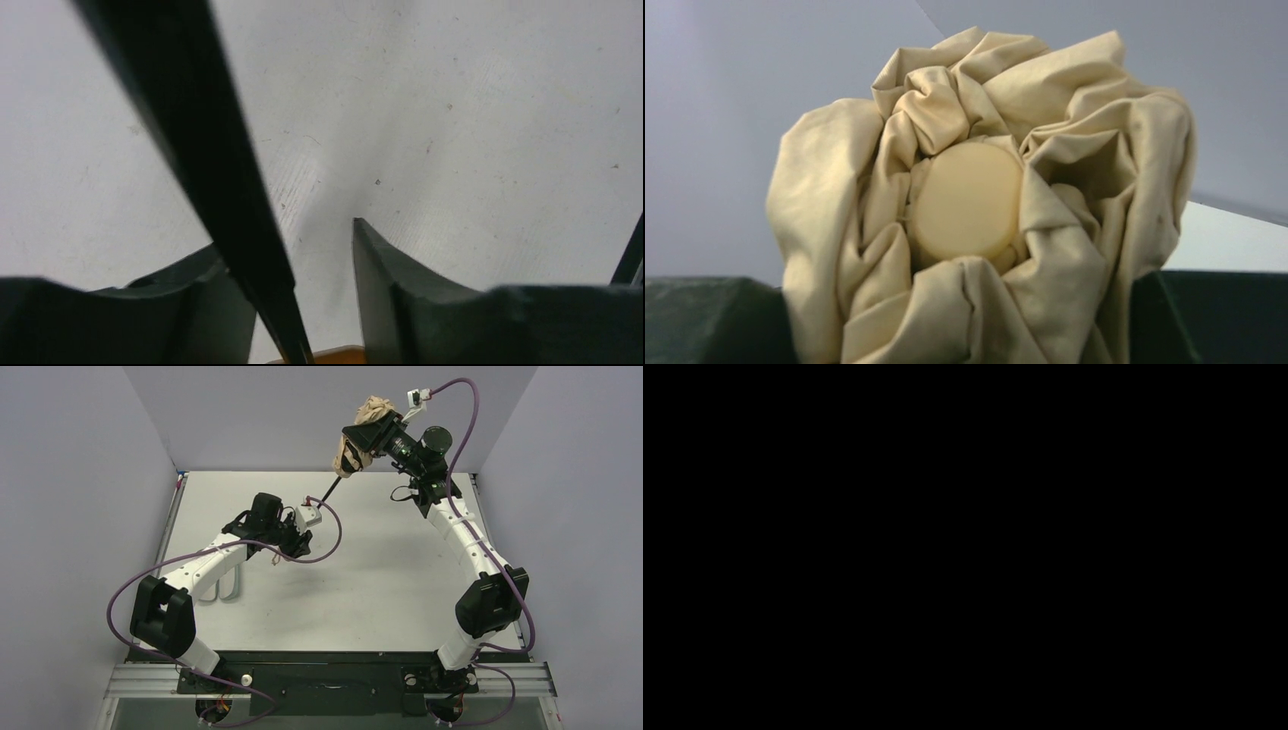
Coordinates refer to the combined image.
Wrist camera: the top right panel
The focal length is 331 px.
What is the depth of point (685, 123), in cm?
58.7
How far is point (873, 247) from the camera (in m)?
0.071
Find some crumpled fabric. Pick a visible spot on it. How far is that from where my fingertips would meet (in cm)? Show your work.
Where the fingertips would meet: pixel (957, 221), depth ≈ 14.9 cm
Crumpled fabric: pixel (1069, 251), depth ≈ 6.6 cm
Forward = object depth - fingertip depth = 6.6 - 14.9 = -8.3 cm
Right of the fingertips ≈ 2.4 cm
Down from the fingertips ≈ -0.4 cm
Distance = √(forward² + right² + down²) = √((-8.3)² + 2.4² + (-0.4)²) = 8.6 cm
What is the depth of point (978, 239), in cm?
7.5
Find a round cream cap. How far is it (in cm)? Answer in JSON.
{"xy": [967, 200], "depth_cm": 8.0}
